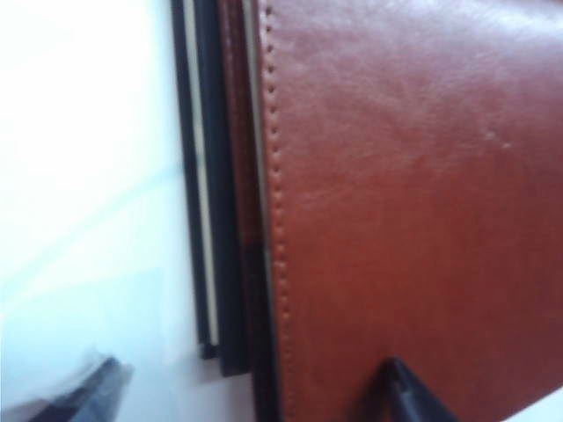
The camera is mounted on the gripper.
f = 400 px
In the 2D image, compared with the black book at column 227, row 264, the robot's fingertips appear lower.
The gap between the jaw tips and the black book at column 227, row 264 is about 1.0 inches.
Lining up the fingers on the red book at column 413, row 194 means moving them 1.6 inches right and 1.3 inches up.
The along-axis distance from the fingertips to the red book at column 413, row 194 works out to 1.1 inches.
